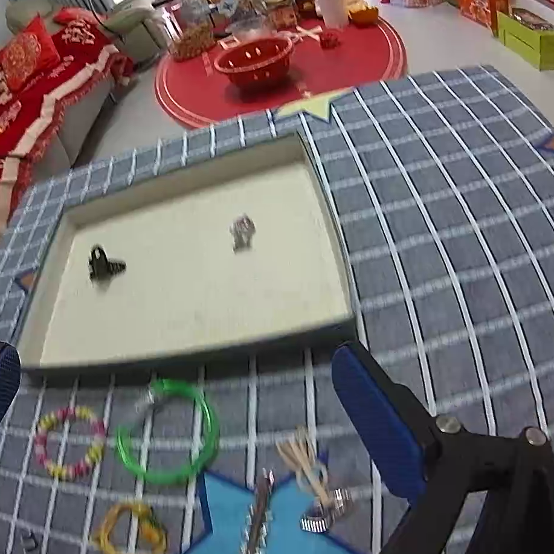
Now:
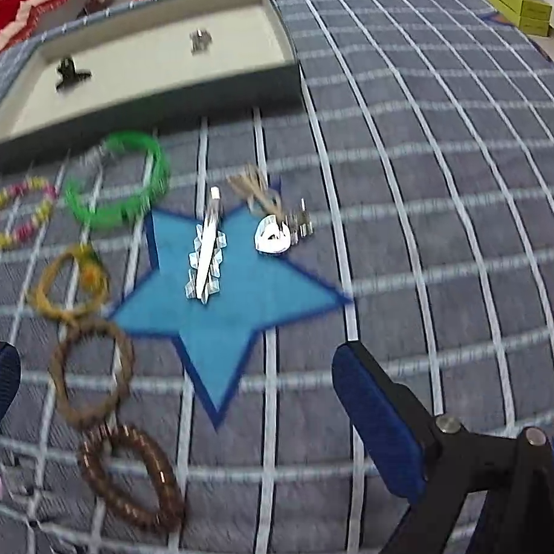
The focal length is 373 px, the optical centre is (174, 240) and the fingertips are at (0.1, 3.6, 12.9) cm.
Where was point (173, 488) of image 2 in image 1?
out of view
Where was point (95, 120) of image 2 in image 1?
[139, 363]
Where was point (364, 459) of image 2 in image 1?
out of view
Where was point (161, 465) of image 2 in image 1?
out of view
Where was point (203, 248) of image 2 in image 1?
[253, 524]
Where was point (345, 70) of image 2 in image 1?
[402, 282]
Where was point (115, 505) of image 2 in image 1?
out of view
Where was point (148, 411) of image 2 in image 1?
out of view
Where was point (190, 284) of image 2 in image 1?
[241, 552]
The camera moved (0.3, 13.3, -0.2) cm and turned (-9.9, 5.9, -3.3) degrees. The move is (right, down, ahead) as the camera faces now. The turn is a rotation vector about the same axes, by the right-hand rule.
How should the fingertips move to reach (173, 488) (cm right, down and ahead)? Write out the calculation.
Match in image 1: out of view, so can't triangulate
Depth by eye ~ 13.0 cm
Right of the camera ~ 0.0 cm
Down from the camera ~ 10.3 cm
Offset = (right, down, depth) - fingertips = (0.0, 10.3, 13.0) - (0.1, 3.6, 12.9) = (-0.1, 6.7, 0.1) cm
Would the fingertips close on that exact spot? no
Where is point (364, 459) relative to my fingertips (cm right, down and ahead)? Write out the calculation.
Match in image 1: out of view, so can't triangulate
Depth by eye ~ 12.2 cm
Right of the camera ~ 8.0 cm
Down from the camera ~ 9.3 cm
Offset = (right, down, depth) - fingertips = (8.0, 9.3, 12.2) - (0.1, 3.6, 12.9) = (7.9, 5.7, -0.7) cm
Would the fingertips close on that exact spot? no
